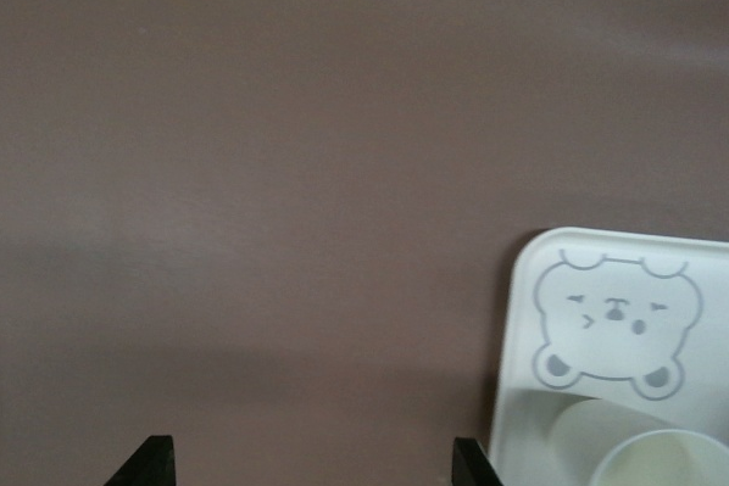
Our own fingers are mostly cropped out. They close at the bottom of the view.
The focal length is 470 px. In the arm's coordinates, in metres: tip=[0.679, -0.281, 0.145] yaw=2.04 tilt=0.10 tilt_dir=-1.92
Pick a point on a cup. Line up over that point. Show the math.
Cup: at (635, 468)
Going straight down, the gripper lands at: (344, 373)
Offset right in the image ≈ 0.188 m
Offset up in the image ≈ -0.063 m
Image right, in the arm's axes = (cos(yaw), sin(yaw)) = (cos(2.04), sin(2.04)) = (-0.452, 0.892)
Image up, in the arm's axes = (-sin(yaw), cos(yaw)) = (-0.892, -0.452)
Move = offset right × image right + offset up × image up = 0.188 × (-0.452, 0.892) + (-0.063) × (-0.892, -0.452) = (-0.029, 0.196) m
Goal = tip + move = (0.679, -0.281) + (-0.029, 0.196) = (0.650, -0.085) m
Length of the move = √((-0.029)² + 0.196²) = 0.198 m
Already lined up (within 0.02 m)? 0.198 ≥ 0.02, so no
